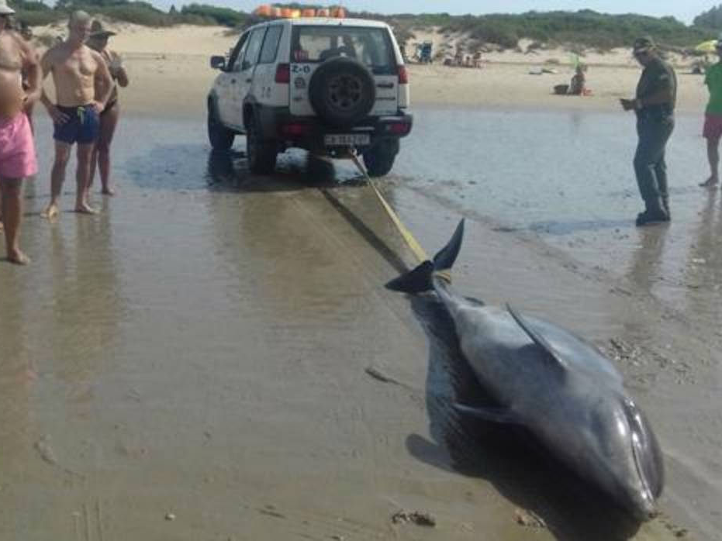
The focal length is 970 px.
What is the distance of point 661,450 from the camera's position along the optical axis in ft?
13.5

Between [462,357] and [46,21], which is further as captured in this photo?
[46,21]

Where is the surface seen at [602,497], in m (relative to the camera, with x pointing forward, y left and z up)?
(3.90, -0.98, -0.92)

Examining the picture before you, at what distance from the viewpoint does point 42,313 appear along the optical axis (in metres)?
5.92

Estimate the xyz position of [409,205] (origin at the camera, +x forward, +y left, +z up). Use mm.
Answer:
(10027, -498, 671)

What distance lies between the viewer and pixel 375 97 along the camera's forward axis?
1094 centimetres

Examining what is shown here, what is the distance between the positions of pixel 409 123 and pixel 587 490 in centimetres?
781

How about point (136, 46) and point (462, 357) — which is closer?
point (462, 357)

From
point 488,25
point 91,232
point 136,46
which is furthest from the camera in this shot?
point 488,25

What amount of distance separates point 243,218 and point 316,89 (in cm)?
230

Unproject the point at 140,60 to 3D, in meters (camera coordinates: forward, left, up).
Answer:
(31.80, 7.25, 6.93)

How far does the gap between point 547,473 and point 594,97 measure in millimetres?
26271

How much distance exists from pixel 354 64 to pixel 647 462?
7.59 meters

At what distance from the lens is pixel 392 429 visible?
451cm

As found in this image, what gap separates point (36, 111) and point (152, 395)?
15.6m

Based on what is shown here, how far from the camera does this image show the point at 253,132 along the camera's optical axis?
11.6 meters

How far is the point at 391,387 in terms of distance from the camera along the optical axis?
5.02 m

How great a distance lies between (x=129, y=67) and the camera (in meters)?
28.8

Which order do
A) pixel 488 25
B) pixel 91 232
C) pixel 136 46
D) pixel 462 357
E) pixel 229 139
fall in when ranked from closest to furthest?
pixel 462 357 → pixel 91 232 → pixel 229 139 → pixel 136 46 → pixel 488 25

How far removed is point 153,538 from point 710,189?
993 cm

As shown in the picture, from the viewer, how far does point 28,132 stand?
681cm

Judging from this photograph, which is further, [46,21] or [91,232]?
[46,21]

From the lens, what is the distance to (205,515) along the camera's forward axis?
3645 mm
